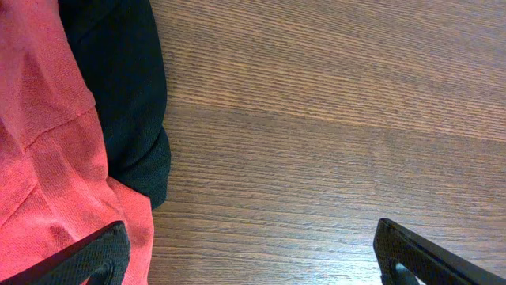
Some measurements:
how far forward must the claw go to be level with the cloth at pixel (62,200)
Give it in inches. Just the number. 0.9
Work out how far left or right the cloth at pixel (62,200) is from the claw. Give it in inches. left by 3.4
